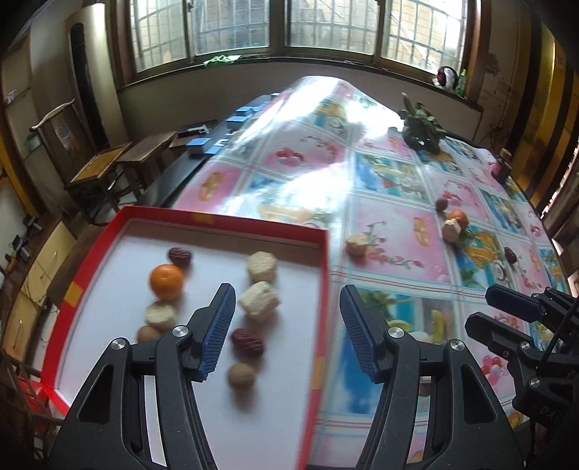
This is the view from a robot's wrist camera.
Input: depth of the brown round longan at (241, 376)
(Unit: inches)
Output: 5.2
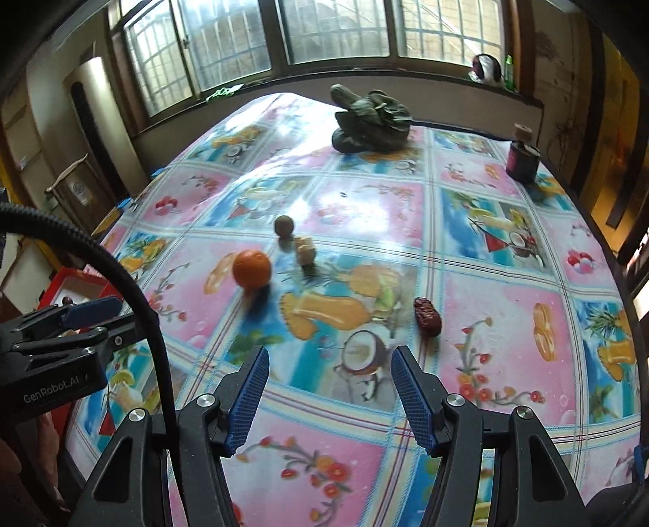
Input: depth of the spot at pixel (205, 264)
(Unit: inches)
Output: 9.7
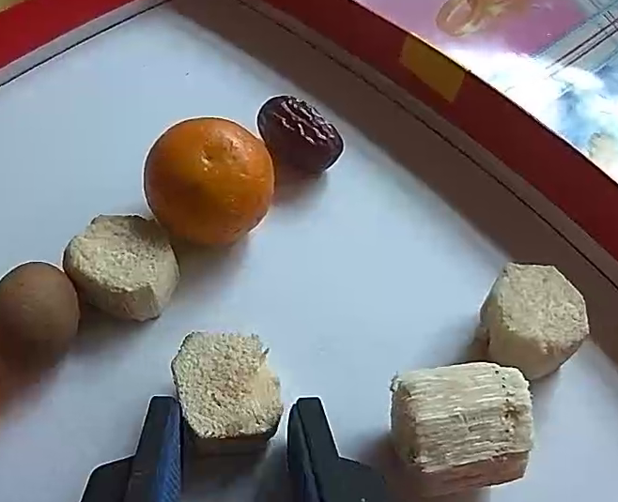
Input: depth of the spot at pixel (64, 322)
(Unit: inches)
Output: 4.9
